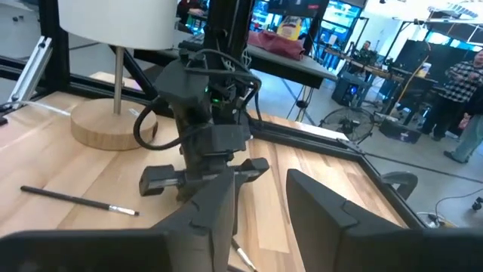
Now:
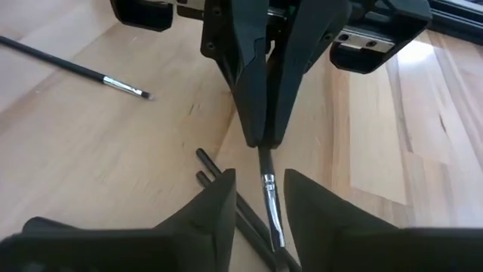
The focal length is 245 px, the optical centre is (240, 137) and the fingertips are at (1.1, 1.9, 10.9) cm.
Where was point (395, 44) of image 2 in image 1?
[260, 172]
